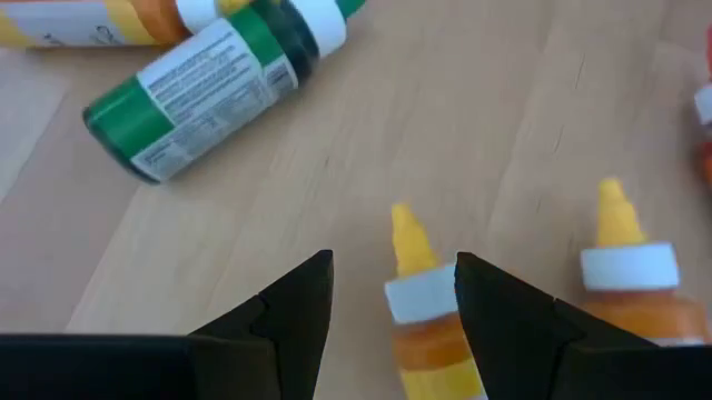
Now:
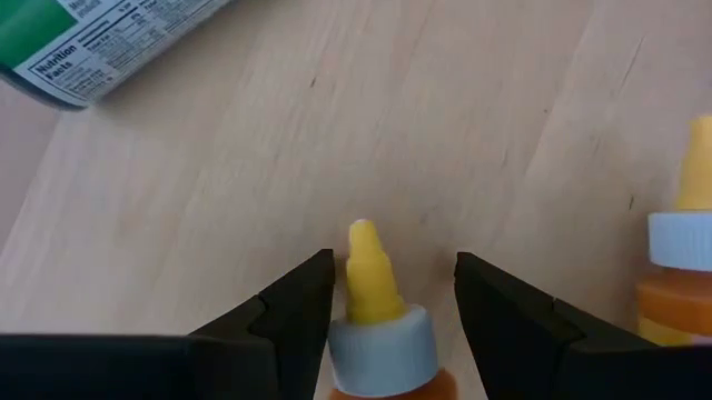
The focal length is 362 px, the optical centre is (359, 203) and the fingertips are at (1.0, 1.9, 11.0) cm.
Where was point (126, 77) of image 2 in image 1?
[192, 161]
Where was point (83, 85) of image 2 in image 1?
[168, 167]
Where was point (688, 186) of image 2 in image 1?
[602, 229]
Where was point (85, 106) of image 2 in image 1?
[161, 181]
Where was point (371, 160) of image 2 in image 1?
[371, 216]
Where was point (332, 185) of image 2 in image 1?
[342, 235]
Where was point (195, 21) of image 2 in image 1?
[243, 123]
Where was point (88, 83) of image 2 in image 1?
[172, 166]
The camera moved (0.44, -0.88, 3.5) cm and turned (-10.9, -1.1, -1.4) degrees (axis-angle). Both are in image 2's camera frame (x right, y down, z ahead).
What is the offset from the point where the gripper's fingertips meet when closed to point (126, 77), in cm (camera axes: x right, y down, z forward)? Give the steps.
Same point in image 1: (192, 161)
Lens distortion: small
Corrected for the turn = (192, 161) rotated by (10.9, 1.1, 1.4) degrees = (195, 85)
Disparity in x = 195 − 126 = 69 px
Pixels from centre = 195 − 359 = -164 px
Depth = (focal length × move right − pixels from centre × move ahead) ÷ disparity = (362 × 0.44 − (-164) × 3.5) ÷ 69 = (159.28 − (-574)) ÷ 69 = 733.28 ÷ 69 = 10.6 cm
Right of the camera = (x − centre x) × depth ÷ focal length = (126 − 359) × 10.6 ÷ 362 = -6.8 cm
Down from the camera = (y − centre y) × depth ÷ focal length = (77 − 203) × 10.6 ÷ 362 = -3.7 cm
Offset = (right, down, depth) − fingertips = (-6.8, -3.7, 10.6) − (1.0, 1.9, 11.0) = (-7.8, -5.6, -0.4) cm
Would closing now pinch that exact spot? no
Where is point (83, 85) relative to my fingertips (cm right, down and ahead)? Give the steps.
Same point in image 1: (168, 167)
Lens distortion: small
Corrected for the turn = (168, 167) rotated by (10.9, 1.1, 1.4) degrees = (171, 91)
Disparity in x = 171 − 83 = 88 px
Pixels from centre = 171 − 359 = -188 px
Depth = (focal length × move right − pixels from centre × move ahead) ÷ disparity = (362 × 0.44 − (-188) × 3.5) ÷ 88 = (159.28 − (-658)) ÷ 88 = 817.28 ÷ 88 = 9.3 cm
Right of the camera = (x − centre x) × depth ÷ focal length = (83 − 359) × 9.3 ÷ 362 = -7.1 cm
Down from the camera = (y − centre y) × depth ÷ focal length = (85 − 203) × 9.3 ÷ 362 = -3.0 cm
Offset = (right, down, depth) − fingertips = (-7.1, -3.0, 9.3) − (1.0, 1.9, 11.0) = (-8.1, -4.9, -1.7) cm
Would closing now pinch that exact spot? no
